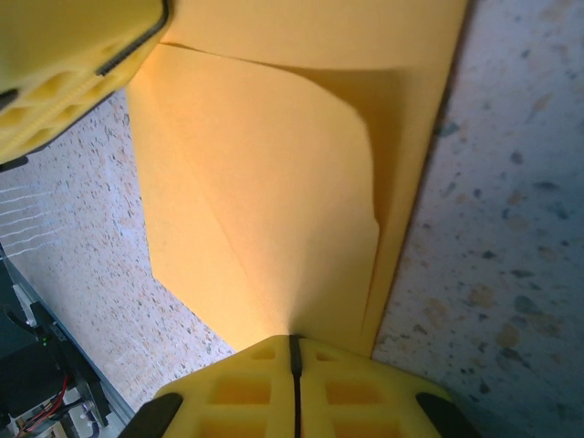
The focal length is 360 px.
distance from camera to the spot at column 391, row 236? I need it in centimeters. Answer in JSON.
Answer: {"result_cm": 6.2}
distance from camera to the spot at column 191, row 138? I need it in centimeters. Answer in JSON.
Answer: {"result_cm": 9.3}
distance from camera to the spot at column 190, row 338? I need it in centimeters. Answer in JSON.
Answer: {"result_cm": 14.4}
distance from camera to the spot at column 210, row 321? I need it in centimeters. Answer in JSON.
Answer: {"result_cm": 12.5}
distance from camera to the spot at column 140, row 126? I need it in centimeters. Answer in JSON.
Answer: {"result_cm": 11.0}
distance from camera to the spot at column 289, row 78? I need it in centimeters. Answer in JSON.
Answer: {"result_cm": 6.5}
